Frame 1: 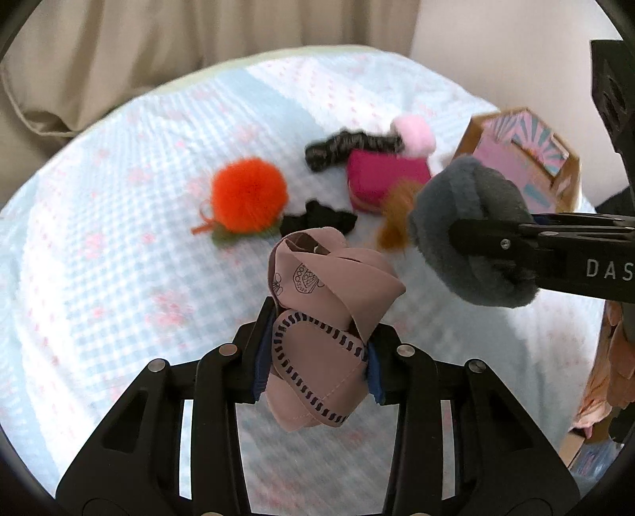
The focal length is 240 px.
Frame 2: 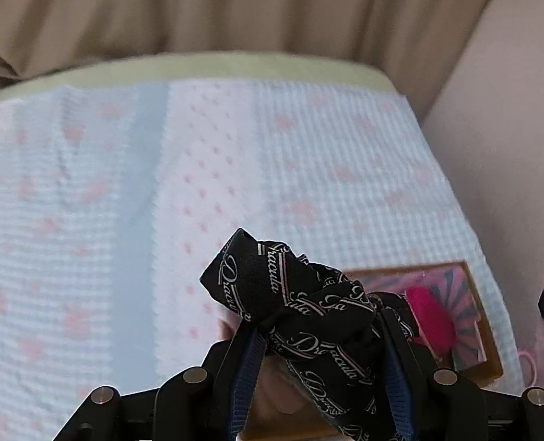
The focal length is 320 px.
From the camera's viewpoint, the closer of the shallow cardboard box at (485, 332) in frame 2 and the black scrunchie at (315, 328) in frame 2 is the black scrunchie.
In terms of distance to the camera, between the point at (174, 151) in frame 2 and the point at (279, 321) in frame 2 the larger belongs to the point at (174, 151) in frame 2.
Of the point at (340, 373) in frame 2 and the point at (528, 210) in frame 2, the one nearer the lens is the point at (340, 373) in frame 2.
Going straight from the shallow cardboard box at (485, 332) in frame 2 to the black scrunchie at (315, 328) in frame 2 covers 384 mm.
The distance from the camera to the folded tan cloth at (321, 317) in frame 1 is 95 mm.
